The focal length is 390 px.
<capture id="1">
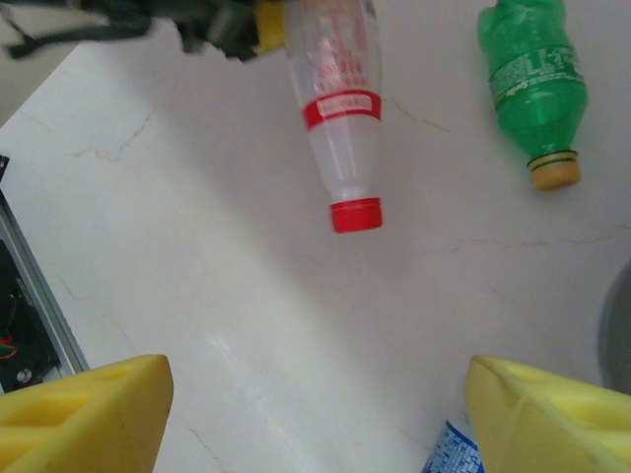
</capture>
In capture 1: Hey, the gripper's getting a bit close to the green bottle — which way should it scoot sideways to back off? Left
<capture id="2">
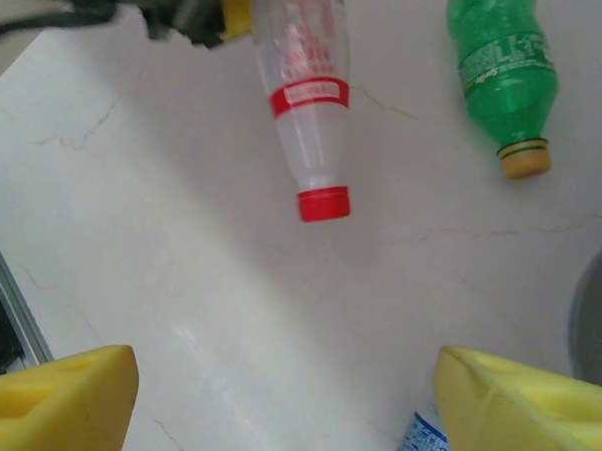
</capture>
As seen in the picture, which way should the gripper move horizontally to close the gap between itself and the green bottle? Right
